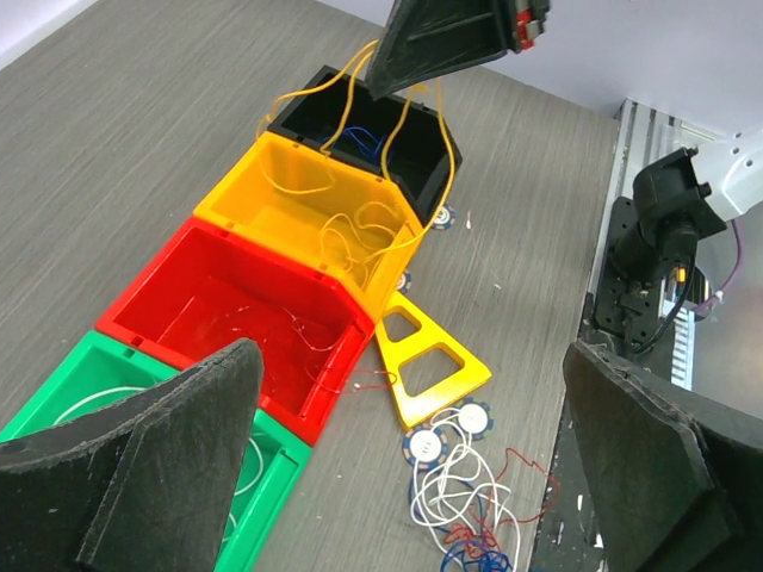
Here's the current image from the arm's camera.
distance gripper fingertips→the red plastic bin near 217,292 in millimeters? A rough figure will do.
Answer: ~392 mm
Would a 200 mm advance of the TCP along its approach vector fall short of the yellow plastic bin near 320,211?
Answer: yes
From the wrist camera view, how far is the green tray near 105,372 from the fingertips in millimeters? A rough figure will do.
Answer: ~339 mm
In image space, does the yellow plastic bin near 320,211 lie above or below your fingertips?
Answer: above
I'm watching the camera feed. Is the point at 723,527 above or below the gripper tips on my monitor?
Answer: below
